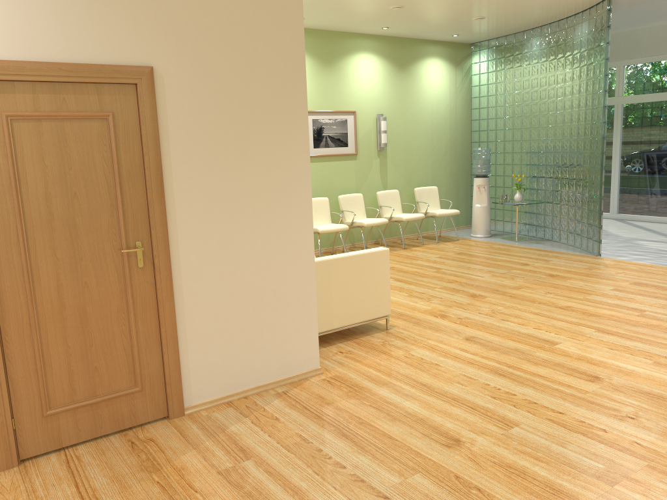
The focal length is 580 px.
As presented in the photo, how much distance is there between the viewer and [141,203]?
11.0 feet

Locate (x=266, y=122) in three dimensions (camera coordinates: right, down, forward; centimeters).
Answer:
(-44, -82, 373)

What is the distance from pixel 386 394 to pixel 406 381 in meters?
0.27

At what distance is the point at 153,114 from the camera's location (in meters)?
3.30

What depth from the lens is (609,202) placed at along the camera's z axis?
11453 mm

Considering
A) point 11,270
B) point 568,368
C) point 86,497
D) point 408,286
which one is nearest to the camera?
point 86,497

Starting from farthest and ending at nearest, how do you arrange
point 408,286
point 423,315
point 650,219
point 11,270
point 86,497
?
point 650,219
point 408,286
point 423,315
point 11,270
point 86,497

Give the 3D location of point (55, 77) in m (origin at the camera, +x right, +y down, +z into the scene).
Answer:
(-1.44, -0.89, 2.99)

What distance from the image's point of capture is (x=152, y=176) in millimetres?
3339

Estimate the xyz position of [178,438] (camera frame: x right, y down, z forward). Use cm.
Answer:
(-90, 110, 336)

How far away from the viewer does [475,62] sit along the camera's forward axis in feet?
34.0

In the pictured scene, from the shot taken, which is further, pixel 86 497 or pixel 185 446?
pixel 185 446

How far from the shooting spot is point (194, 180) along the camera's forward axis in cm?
351

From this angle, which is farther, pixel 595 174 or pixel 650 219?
pixel 650 219

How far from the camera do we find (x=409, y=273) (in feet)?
24.2

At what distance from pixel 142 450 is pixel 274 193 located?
1.75 meters

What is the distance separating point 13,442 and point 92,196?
54.6 inches

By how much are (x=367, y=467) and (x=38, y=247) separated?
2.08 meters

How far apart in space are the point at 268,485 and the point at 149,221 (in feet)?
5.32

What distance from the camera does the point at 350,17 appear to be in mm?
7852

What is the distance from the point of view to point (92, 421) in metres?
3.34

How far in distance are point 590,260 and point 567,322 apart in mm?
2892

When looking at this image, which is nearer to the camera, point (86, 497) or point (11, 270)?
point (86, 497)
